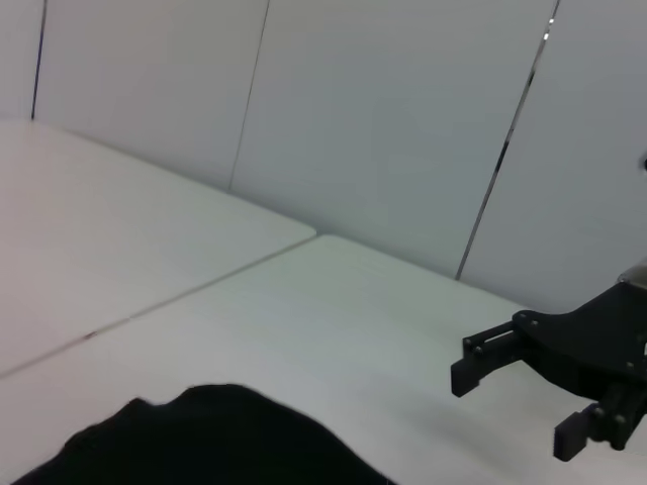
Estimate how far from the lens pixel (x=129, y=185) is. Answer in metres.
0.794 m

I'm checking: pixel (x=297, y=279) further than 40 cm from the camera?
yes

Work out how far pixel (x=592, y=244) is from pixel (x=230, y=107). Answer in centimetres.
49.4 cm

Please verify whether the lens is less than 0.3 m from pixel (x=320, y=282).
no

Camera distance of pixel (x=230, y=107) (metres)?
0.847 m

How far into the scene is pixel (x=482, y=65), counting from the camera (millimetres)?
722 mm

